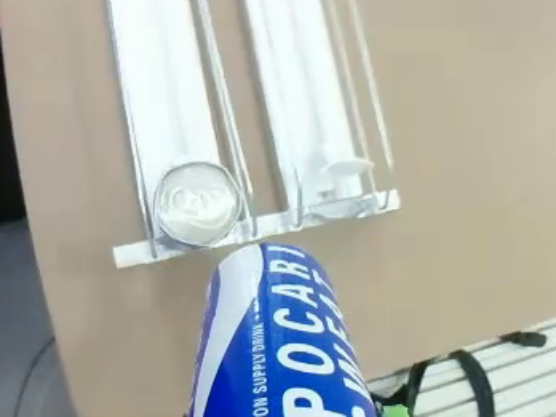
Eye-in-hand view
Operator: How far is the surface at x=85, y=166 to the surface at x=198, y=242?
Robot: 180 millimetres.
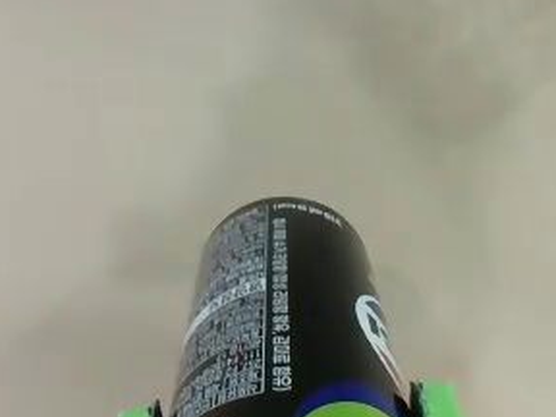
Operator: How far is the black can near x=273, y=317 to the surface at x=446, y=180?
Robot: 158 millimetres.
